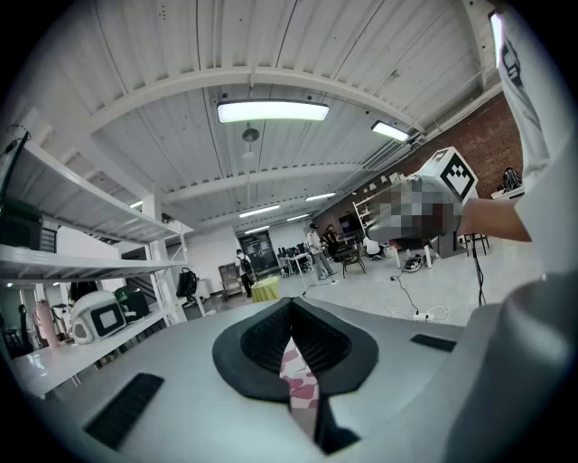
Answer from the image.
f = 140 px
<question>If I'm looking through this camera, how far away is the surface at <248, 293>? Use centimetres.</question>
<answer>414.2</answer>
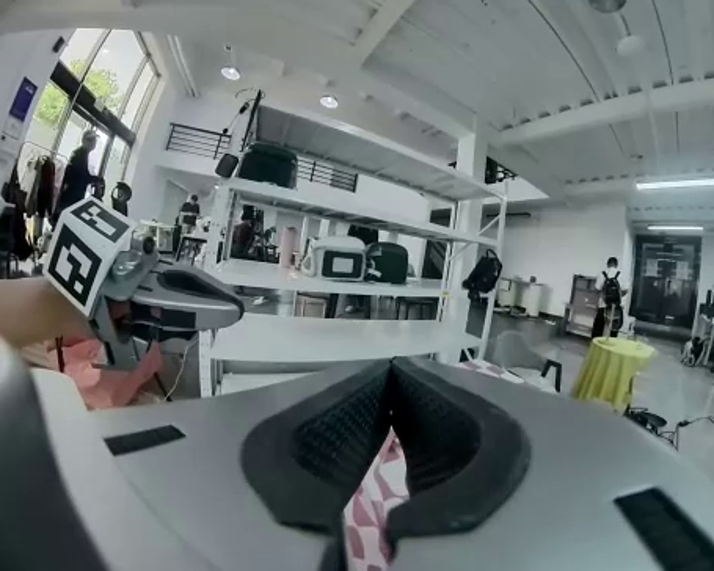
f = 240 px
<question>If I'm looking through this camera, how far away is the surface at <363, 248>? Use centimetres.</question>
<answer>136.3</answer>
